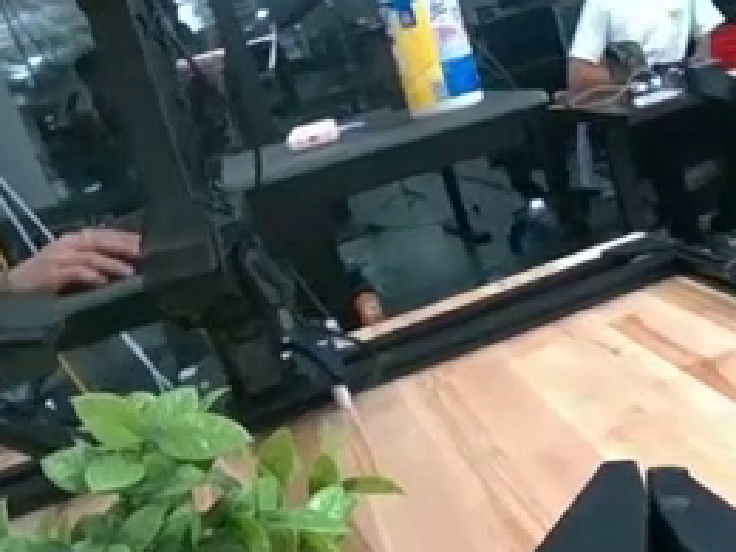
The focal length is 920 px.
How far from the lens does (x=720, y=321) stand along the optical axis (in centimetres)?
63.3

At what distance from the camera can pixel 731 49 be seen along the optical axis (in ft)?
8.12

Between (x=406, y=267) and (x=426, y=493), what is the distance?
10.087ft

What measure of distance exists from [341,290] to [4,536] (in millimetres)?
984

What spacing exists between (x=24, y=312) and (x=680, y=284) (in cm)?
48.9

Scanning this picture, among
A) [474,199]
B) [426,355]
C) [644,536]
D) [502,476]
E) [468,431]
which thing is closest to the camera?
[644,536]

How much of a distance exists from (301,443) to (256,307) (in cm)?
12.1

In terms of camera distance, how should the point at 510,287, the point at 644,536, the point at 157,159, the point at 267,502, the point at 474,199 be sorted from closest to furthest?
the point at 644,536 → the point at 267,502 → the point at 157,159 → the point at 510,287 → the point at 474,199

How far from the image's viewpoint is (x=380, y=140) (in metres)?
1.30

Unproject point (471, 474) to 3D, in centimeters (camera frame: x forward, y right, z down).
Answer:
(54.5, 6.2, 11.8)

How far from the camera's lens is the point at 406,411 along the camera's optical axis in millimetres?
679

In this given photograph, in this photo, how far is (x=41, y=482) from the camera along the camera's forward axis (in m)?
0.76

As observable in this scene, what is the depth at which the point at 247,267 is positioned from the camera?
74.4 cm

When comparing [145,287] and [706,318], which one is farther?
[145,287]

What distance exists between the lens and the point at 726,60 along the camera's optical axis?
2503mm

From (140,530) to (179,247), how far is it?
429mm

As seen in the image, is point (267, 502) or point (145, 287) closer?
point (267, 502)

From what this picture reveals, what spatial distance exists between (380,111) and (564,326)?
0.80 meters

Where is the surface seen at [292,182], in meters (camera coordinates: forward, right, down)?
(1.246, -0.090, -0.119)

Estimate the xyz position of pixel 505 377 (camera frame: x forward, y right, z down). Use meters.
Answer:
(0.674, 0.102, 0.075)

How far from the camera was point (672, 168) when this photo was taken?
269.4cm

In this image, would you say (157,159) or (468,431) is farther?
(157,159)

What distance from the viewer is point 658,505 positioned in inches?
3.40
